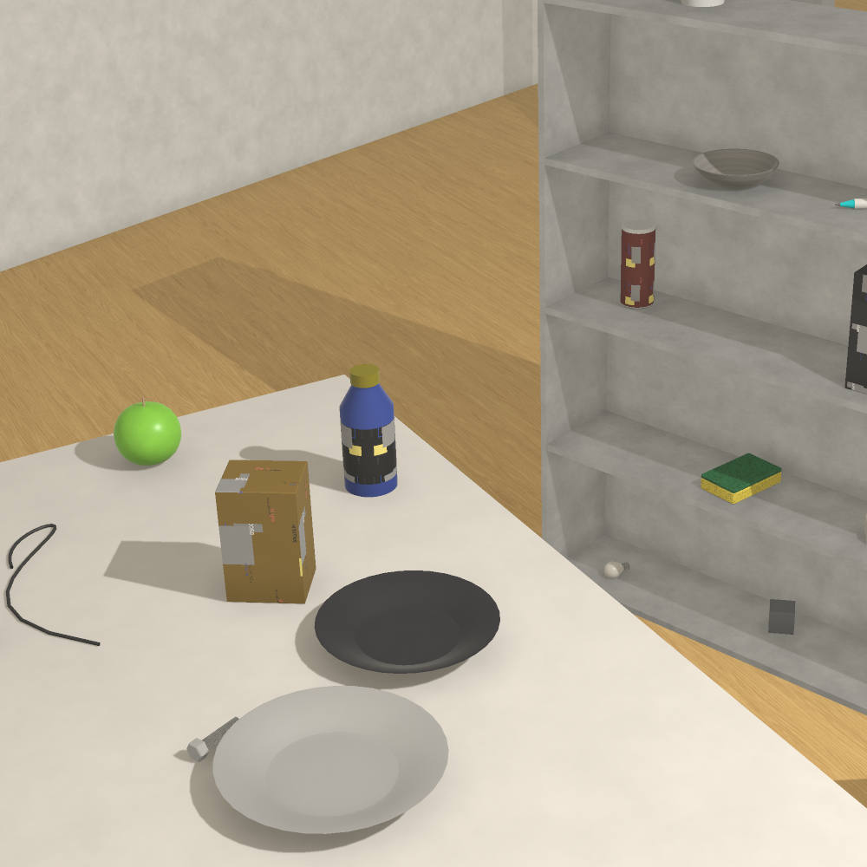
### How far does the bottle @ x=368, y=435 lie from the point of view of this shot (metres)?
About 1.72 m.

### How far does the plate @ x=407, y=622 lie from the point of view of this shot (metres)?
About 1.53 m.

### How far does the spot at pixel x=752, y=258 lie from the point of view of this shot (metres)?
About 2.59 m.

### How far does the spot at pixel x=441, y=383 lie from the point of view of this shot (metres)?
About 3.64 m.

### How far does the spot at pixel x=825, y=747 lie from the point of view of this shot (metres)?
About 2.48 m.

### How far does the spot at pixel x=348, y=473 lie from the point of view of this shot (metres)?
About 1.75 m.

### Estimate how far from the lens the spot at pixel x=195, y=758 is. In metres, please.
About 1.37 m.

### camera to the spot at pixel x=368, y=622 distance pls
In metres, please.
About 1.53 m.

